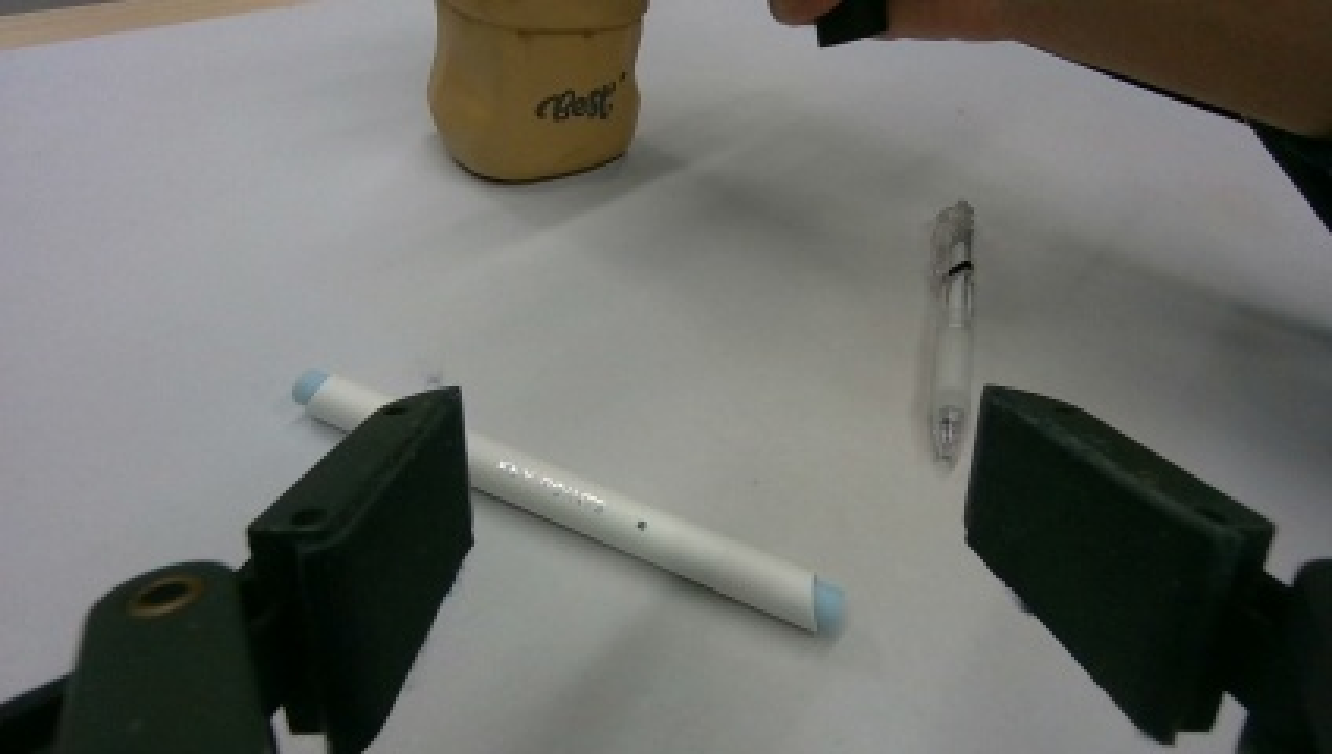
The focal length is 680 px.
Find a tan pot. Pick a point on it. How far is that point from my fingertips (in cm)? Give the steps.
Where the fingertips would meet: pixel (723, 422), depth ~ 11.4 cm
Tan pot: pixel (535, 86), depth ~ 24.2 cm
Ahead = object depth - fingertip depth = 24.2 - 11.4 = 12.8 cm
Right of the fingertips ~ -5.6 cm
Down from the fingertips ~ -11.1 cm
Distance = sqrt(ahead**2 + right**2 + down**2) = sqrt(12.8**2 + (-5.6)**2 + (-11.1)**2) = 17.8 cm
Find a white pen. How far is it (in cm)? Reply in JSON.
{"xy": [764, 582], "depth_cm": 15.5}
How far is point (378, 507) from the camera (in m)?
0.070
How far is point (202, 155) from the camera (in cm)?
25.8
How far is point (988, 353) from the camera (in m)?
0.238
